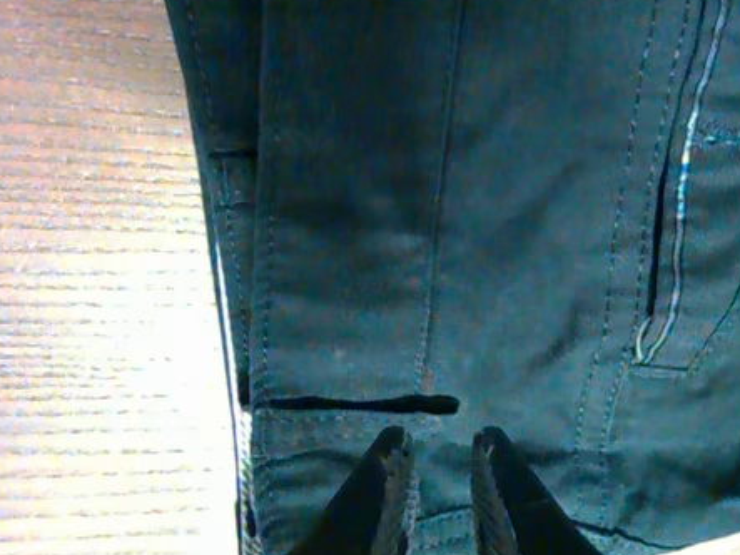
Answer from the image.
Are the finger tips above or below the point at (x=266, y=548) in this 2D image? Above.
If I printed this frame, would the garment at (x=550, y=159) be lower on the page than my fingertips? No.
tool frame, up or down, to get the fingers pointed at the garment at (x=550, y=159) Up.
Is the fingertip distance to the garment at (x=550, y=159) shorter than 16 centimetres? Yes.
